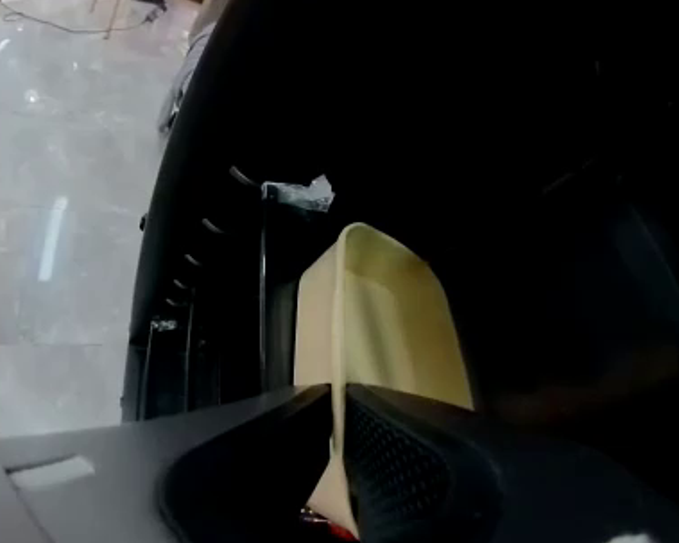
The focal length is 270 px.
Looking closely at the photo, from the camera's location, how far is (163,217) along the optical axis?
22.3 centimetres

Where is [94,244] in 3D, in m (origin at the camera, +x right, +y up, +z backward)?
(-0.688, 0.065, -0.608)

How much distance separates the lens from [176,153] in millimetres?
170

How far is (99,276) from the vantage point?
0.590m

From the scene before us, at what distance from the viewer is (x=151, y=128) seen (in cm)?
87.8

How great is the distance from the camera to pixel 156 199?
0.678 feet

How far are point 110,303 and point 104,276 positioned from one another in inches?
3.10

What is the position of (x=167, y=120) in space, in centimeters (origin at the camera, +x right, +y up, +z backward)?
(-64.4, 55.0, -82.5)

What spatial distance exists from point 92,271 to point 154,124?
68.1 cm

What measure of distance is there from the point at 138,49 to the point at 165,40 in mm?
247

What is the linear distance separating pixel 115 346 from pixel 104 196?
0.474 meters

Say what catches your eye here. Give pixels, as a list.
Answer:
- cream container [391,314]

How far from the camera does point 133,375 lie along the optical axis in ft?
1.710

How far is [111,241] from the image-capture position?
0.648 metres

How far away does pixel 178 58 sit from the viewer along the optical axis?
1.135 meters
